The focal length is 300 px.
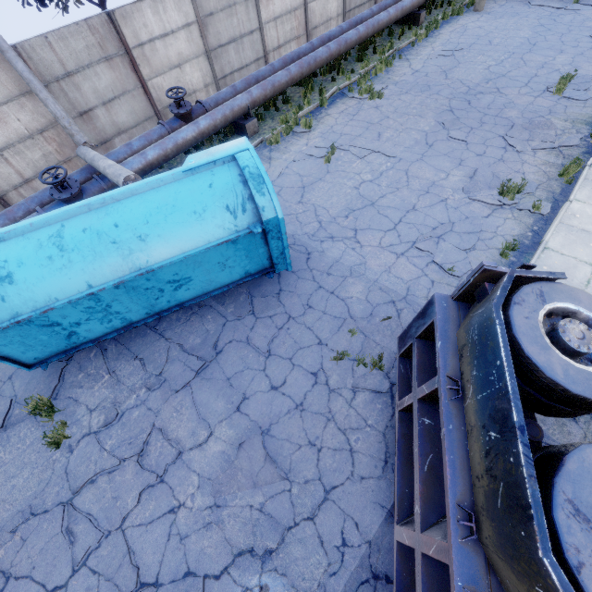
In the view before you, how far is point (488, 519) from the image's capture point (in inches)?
93.7

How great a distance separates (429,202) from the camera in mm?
7984

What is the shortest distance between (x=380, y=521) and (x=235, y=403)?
9.65 ft

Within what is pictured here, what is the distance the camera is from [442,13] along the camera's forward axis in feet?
50.3

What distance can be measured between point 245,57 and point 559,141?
470 inches

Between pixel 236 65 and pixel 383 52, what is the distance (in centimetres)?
639

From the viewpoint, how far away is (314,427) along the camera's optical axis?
16.9ft

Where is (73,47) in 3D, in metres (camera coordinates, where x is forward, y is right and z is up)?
(8.52, -6.41, 7.15)

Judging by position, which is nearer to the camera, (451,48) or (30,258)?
(30,258)

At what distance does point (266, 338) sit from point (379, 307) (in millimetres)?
2490

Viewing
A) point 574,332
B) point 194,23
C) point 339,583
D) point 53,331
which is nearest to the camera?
point 574,332

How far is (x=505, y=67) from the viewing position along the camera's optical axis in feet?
38.8

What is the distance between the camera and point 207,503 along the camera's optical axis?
471 centimetres

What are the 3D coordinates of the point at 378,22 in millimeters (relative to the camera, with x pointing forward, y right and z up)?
(13117, 3669, 12113)

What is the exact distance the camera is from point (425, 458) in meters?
3.33

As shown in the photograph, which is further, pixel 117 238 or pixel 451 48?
pixel 451 48

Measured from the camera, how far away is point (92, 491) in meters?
4.99

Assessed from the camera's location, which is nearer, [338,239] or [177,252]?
[177,252]

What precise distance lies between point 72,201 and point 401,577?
1003 centimetres

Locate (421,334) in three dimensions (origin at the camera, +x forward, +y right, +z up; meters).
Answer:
(4.01, 1.70, -0.52)

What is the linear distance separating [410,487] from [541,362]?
2287 mm

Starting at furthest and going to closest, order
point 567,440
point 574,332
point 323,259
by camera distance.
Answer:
point 323,259
point 567,440
point 574,332

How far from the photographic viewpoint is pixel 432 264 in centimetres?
682
